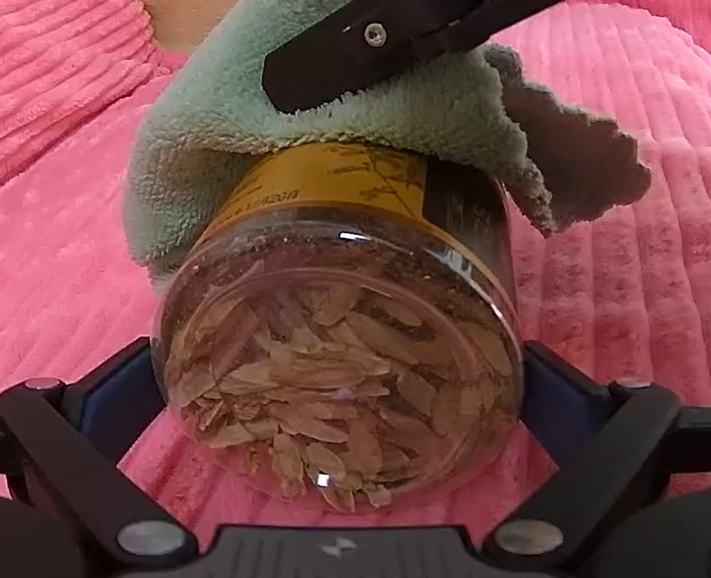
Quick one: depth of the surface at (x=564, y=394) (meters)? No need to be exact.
0.11 m, roughly.
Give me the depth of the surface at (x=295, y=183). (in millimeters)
Approximately 128 mm.
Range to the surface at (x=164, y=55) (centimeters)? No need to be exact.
About 70 cm.
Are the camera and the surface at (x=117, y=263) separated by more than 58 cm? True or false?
False
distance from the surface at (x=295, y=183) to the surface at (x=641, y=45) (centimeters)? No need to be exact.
39 cm
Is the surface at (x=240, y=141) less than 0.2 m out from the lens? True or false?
True
